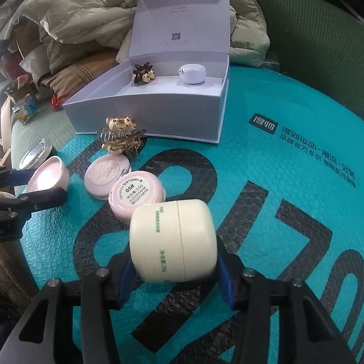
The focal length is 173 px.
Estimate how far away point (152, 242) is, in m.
0.088
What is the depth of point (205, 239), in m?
0.089
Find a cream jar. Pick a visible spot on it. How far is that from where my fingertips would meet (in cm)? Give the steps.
Where the fingertips would meet: at (175, 241), depth: about 12.9 cm
Cream jar: at (174, 241), depth: about 8.8 cm
Ahead = object depth - fingertip depth = 8.8 - 12.9 = -4.1 cm
Right of the fingertips: about -0.1 cm
Down from the fingertips: about -1.2 cm
Total distance = sqrt(ahead^2 + right^2 + down^2) = sqrt((-4.1)^2 + (-0.1)^2 + (-1.2)^2) = 4.3 cm
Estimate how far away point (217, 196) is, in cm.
15.5
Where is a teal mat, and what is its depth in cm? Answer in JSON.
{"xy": [303, 157], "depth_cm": 16.5}
